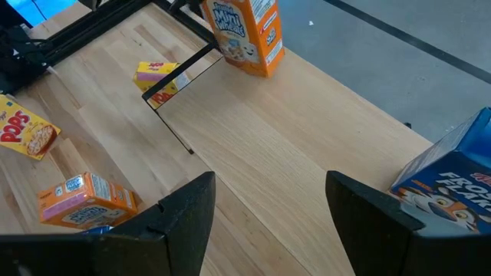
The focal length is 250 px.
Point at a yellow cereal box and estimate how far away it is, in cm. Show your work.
Position in the image: (28, 133)
Endpoints: (9, 147), (31, 112)
Apparent size = √((31 - 9)² + (147 - 112)²) = 41 px
Actual size ≈ 7.1 cm
Depth = focal length × actual size / apparent size = 250 × 7.1 / 41 = 43.3 cm
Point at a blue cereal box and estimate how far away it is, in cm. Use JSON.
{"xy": [442, 183], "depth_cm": 17.9}
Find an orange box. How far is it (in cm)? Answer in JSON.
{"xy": [86, 203], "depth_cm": 32.8}
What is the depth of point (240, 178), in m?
0.28
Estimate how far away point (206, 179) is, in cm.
9.6
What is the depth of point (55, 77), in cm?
59.5
